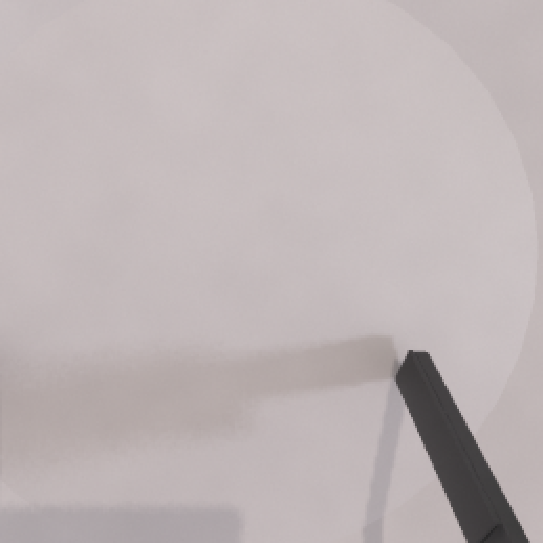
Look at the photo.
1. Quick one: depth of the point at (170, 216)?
The point at (170, 216) sits about 115 mm away.
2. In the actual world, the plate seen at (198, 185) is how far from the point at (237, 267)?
Just about 21 mm.
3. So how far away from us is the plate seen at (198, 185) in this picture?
Roughly 115 mm from the viewpoint.
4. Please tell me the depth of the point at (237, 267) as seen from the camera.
The depth is 121 mm.
